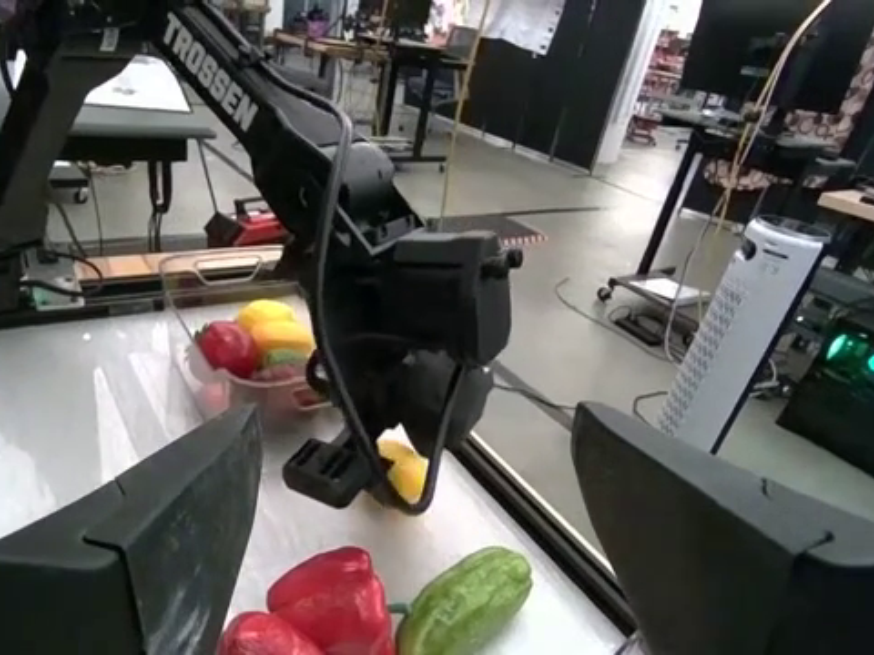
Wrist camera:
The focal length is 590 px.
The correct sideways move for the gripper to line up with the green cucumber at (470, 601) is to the right.
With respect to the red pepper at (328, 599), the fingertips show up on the right side of the frame.
